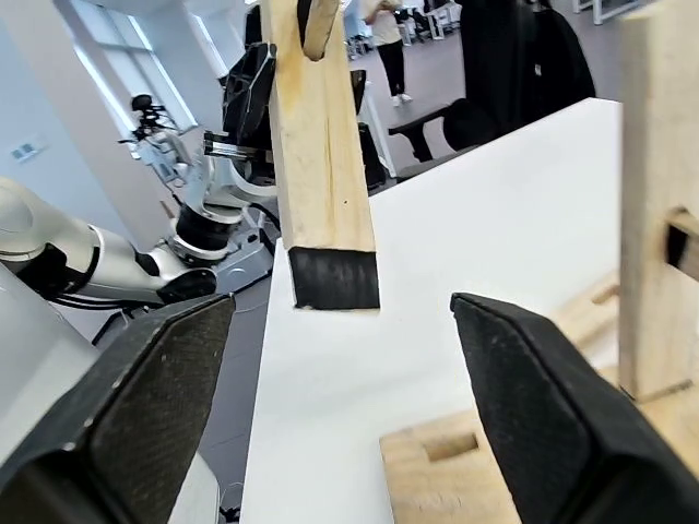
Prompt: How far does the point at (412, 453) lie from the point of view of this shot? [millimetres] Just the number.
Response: 246

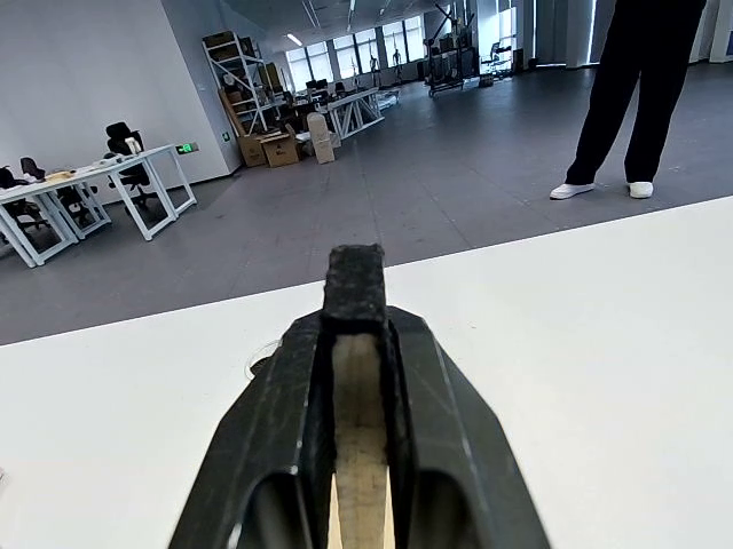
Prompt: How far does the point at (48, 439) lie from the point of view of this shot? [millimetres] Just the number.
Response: 305

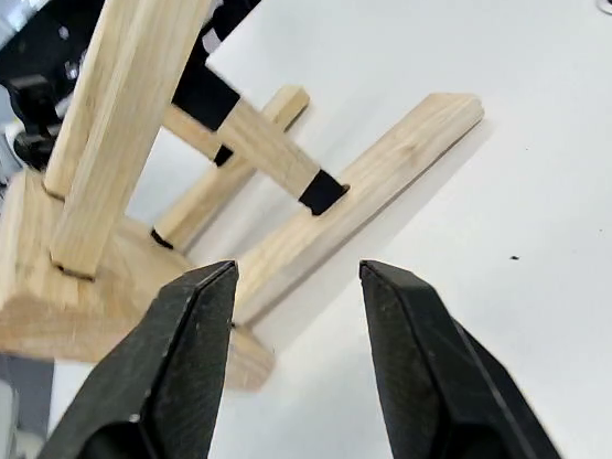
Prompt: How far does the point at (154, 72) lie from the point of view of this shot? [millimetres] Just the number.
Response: 143

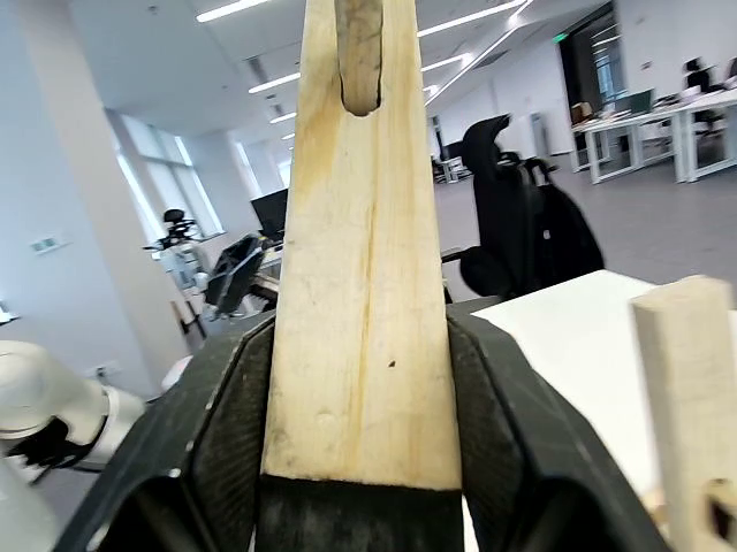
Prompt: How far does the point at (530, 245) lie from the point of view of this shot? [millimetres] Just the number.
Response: 937

